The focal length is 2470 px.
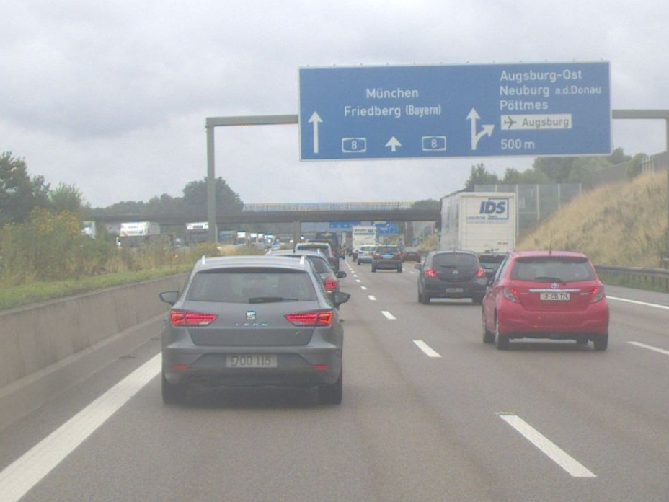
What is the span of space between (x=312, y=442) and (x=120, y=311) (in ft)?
40.3

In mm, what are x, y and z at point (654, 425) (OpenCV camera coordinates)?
(2758, 1489, 21296)

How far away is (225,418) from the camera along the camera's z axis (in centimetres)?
2154

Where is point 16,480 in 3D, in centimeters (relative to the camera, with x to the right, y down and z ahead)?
(-204, 146, 1585)

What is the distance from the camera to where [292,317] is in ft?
70.8

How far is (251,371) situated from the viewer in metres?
21.6

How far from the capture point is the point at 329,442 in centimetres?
1889

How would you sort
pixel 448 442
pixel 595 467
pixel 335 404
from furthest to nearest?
pixel 335 404 → pixel 448 442 → pixel 595 467

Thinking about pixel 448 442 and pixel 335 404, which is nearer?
pixel 448 442

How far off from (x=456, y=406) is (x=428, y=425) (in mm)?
2641

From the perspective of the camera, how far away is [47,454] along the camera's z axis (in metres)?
17.8

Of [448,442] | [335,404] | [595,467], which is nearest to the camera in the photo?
[595,467]

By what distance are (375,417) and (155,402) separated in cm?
285

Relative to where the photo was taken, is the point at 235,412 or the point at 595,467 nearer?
the point at 595,467

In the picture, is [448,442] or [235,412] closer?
[448,442]

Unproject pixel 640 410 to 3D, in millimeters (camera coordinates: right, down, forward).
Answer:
(2865, 1486, 23099)

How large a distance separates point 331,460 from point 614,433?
348 cm

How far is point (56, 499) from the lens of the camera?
580 inches

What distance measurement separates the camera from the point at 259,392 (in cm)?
2154

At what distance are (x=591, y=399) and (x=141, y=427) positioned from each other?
5.85 m

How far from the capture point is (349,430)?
20.7 meters

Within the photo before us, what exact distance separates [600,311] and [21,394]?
16295 mm

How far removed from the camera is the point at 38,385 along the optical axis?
21377mm
